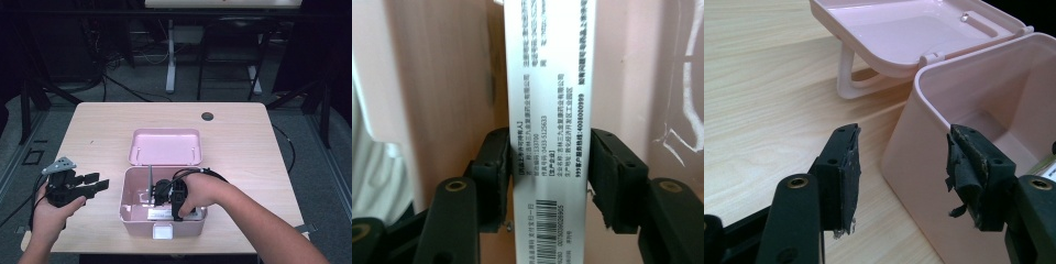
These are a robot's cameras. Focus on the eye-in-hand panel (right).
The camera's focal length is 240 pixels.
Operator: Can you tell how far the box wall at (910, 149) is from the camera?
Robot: 19.3 cm
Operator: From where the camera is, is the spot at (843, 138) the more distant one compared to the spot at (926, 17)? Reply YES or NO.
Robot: NO
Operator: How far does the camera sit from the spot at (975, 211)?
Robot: 8.0 cm
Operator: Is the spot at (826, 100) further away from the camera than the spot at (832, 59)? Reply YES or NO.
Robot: NO
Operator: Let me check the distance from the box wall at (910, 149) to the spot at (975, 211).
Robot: 11.3 cm
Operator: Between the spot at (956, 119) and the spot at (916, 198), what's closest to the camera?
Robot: The spot at (916, 198)
